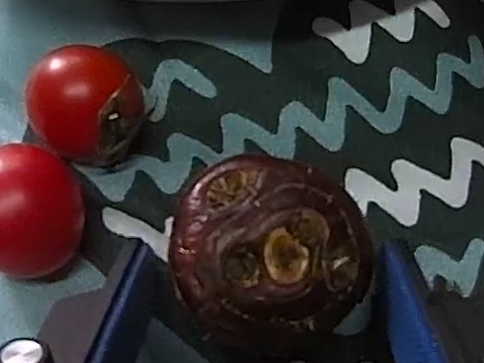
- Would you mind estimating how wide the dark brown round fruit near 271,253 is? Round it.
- 4 centimetres
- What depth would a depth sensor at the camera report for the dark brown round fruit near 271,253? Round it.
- 11 centimetres
